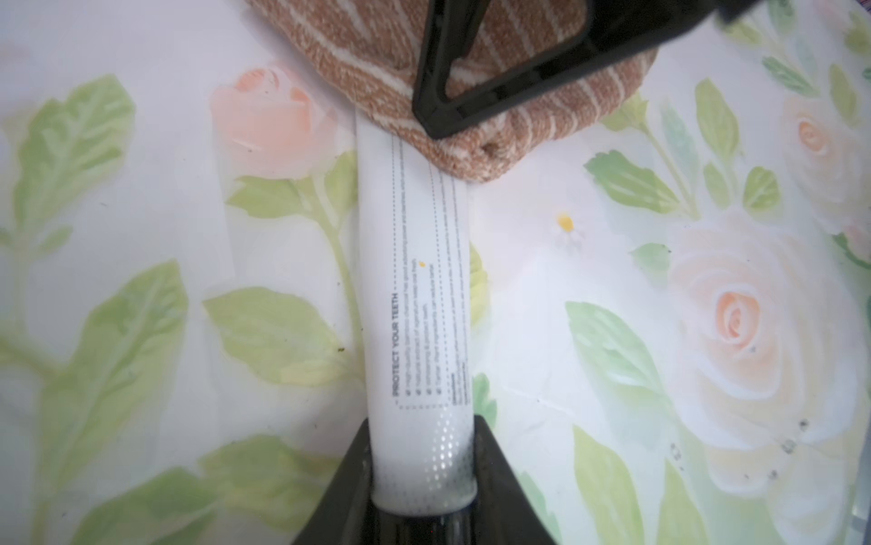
physical length of the white toothpaste tube:
10.7cm.
the orange-brown striped cloth range from camera:
11.5cm.
the white toothpaste tube breadth:
3.6cm.
the white toothpaste tube depth value:
9.9cm.
